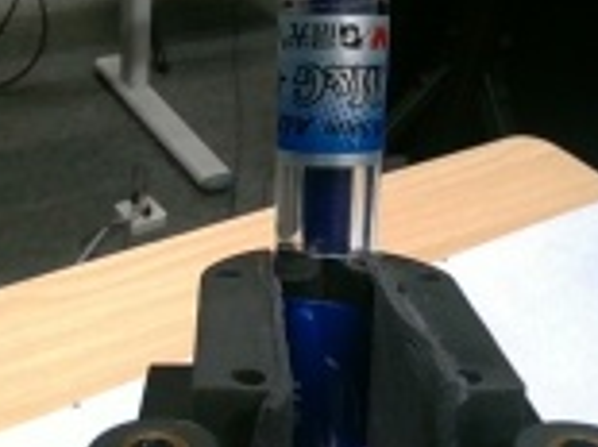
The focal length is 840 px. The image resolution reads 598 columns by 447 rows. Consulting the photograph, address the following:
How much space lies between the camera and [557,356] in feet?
1.264

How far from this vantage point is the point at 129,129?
1667 millimetres

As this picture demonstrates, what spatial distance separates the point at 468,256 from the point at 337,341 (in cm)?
33.5

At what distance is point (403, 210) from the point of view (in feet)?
1.655

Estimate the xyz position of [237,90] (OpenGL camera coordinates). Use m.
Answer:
(-0.137, 0.285, -1.861)

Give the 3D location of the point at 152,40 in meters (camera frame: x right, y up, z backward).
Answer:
(-0.342, 0.419, -1.984)

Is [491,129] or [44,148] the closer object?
[491,129]

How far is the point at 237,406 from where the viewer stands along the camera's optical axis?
8.1 cm

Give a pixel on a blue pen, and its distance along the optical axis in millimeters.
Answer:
(318, 437), 110 millimeters

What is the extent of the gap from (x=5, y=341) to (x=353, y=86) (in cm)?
30.5

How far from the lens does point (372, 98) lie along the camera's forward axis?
0.119 metres

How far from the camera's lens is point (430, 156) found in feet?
5.040

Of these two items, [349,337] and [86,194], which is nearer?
[349,337]

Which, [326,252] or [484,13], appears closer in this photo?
[326,252]

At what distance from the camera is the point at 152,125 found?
1640 millimetres

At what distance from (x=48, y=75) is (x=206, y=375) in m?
1.803

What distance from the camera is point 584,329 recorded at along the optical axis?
0.403 meters

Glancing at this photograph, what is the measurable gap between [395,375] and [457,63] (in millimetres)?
1365
